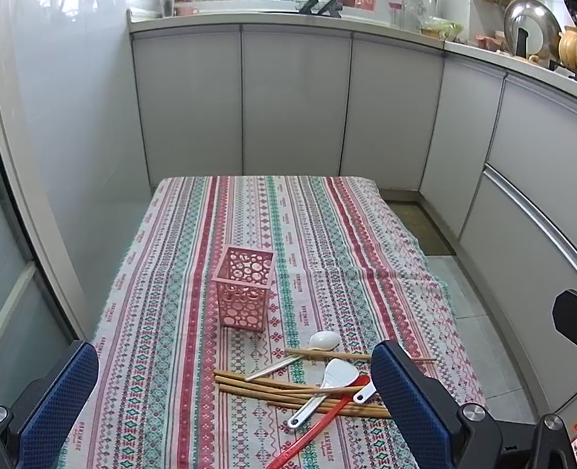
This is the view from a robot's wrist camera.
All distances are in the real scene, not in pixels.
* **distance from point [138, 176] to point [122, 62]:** 44.5 cm
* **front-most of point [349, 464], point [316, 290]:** point [349, 464]
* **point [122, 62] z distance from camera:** 90.3 cm
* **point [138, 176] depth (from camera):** 115.7 cm
